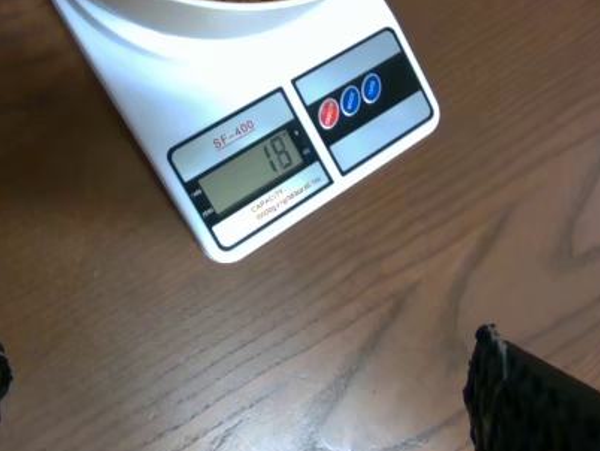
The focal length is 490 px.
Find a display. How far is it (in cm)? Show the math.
Position in the image: (252, 170)
Edge pixels: (208, 197), (295, 145)
Span in the image = sqrt((295 - 208)**2 + (197 - 145)**2) = 101 px
Physical span ~ 5.1 cm
Distance = focal length * physical span / span in the image = 490 * 5.1 / 101 = 24.7 cm
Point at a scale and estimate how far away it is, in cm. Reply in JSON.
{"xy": [272, 112], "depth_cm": 23.7}
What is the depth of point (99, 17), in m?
0.206
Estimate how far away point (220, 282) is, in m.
0.240
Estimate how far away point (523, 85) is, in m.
0.300
